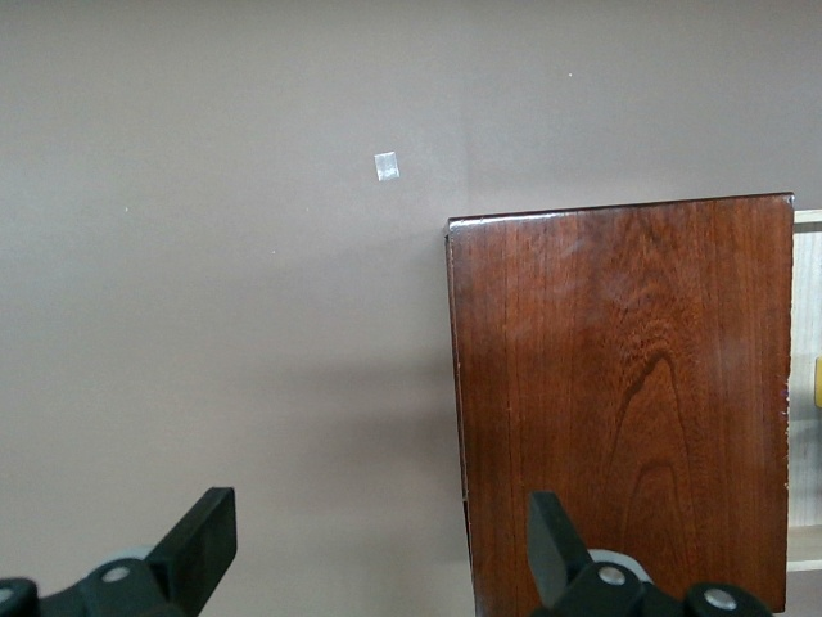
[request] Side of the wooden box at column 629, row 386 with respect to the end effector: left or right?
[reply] right
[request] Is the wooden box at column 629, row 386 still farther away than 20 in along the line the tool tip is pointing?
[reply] no
